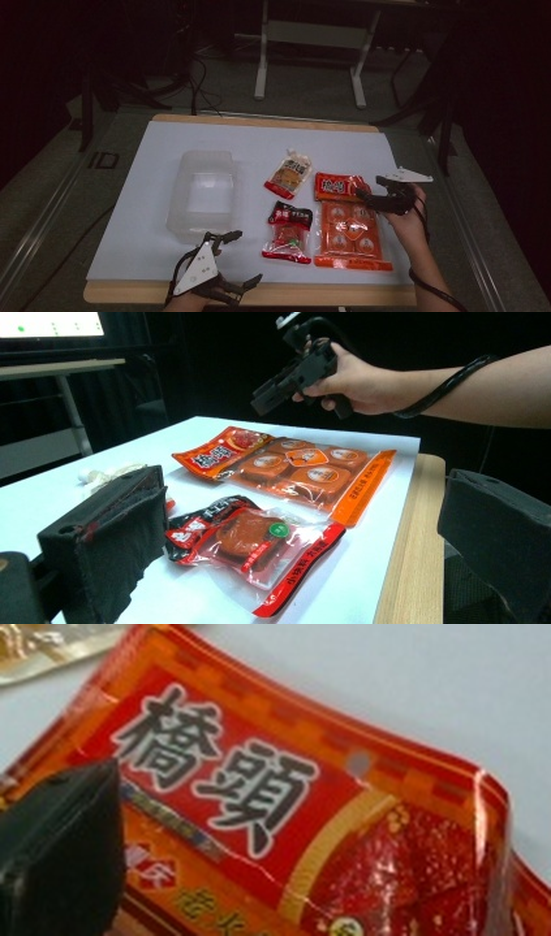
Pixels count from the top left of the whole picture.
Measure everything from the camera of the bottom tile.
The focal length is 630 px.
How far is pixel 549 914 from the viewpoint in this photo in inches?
6.78

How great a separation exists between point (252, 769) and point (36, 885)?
123 mm

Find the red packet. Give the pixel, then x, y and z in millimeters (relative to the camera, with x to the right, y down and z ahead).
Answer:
[255,784], at (-6, 1, 188)

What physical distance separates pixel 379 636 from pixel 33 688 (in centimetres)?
13.7

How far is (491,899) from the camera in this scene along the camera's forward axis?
151mm

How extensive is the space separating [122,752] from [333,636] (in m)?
0.102

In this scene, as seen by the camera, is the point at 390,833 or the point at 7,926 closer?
the point at 7,926

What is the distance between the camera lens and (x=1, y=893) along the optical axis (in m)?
0.065

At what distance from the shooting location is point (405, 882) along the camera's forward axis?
0.159 m

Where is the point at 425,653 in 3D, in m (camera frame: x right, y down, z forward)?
(0.059, -0.050, 0.246)

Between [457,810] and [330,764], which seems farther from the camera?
[330,764]

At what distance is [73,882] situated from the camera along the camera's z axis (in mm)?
80

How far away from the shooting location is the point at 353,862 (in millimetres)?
167

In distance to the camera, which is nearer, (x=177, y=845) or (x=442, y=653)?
(x=177, y=845)

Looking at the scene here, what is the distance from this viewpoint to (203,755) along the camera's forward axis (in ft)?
0.644

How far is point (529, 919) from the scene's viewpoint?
0.555 feet

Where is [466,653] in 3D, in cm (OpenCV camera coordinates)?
(7.5, -5.0, 24.5)

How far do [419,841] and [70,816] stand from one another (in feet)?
0.340
